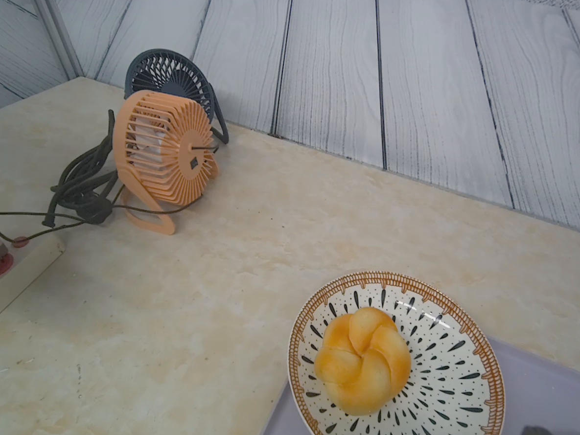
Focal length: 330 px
### Quick one: depth of the spot at pixel 558,319?
Estimated at 0.355 m.

### From where the camera sits, does the spot at pixel 544,88 lie nearer than the spot at pixel 179,389?
no

### what depth is the spot at pixel 214,347 at
Maybe 0.335 m.

